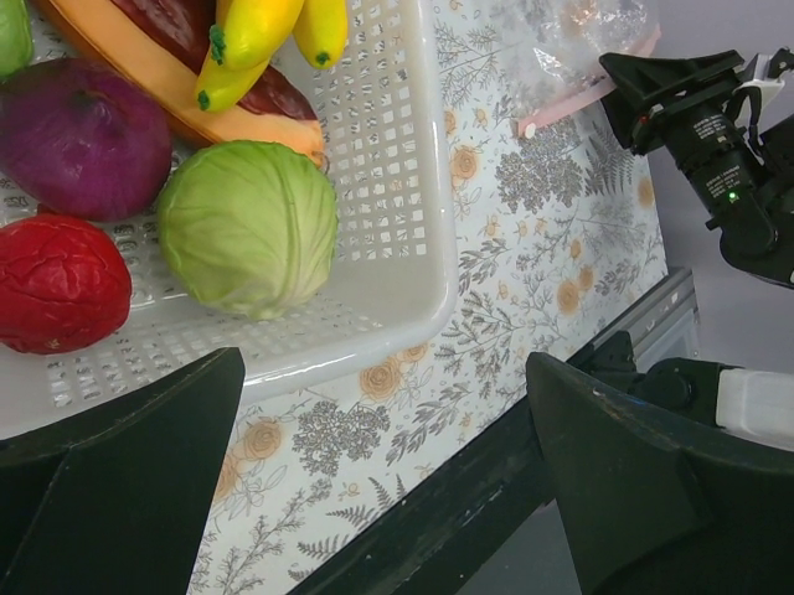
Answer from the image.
Question: Always grabbing the rightmost remaining item in view, which of the small red tomato near <65, 275> or the pale green cabbage gets picked second?
a) the pale green cabbage
b) the small red tomato
Answer: b

Question: Between saying the small red tomato near <65, 275> is on the photo's right and saying it is on the photo's left, which is accurate, the first or the second?
a) the second
b) the first
Answer: a

Question: In a left-right flipped copy of this image, is the pale green cabbage to the right or left of the gripper?
a) left
b) right
Answer: b

Question: If someone looks at a mirrored copy of this photo, which side, right or left, should they search for the purple onion?
a) right
b) left
Answer: a

